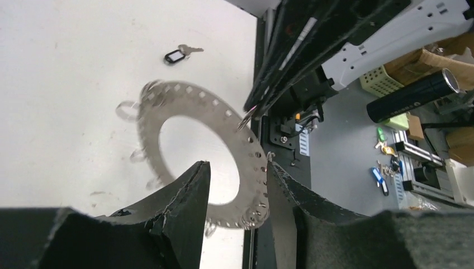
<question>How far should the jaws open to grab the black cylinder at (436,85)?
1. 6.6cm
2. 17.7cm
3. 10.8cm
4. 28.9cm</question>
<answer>1</answer>
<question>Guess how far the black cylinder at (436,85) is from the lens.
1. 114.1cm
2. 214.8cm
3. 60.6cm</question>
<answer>3</answer>
